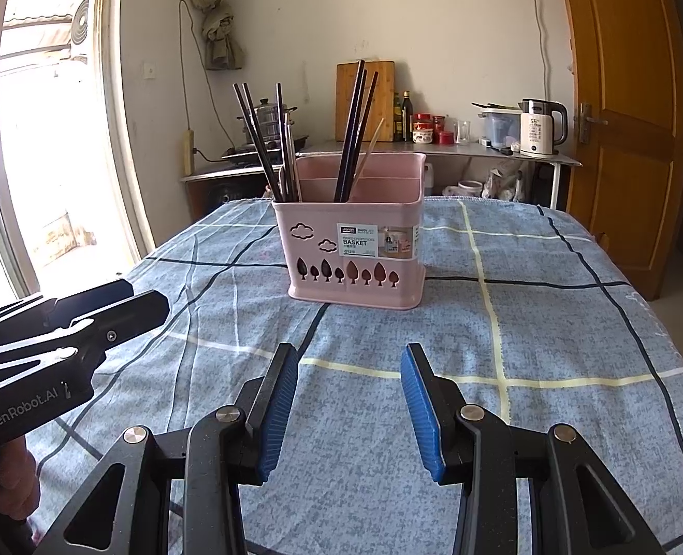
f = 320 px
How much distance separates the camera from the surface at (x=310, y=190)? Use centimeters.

33 centimeters.

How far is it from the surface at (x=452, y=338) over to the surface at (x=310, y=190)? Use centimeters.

21 centimeters.

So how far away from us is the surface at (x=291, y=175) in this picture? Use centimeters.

33 centimeters.

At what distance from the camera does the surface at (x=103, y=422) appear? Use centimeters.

20 centimeters.

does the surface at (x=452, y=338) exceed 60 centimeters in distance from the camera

No.

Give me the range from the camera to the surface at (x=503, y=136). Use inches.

48 inches.

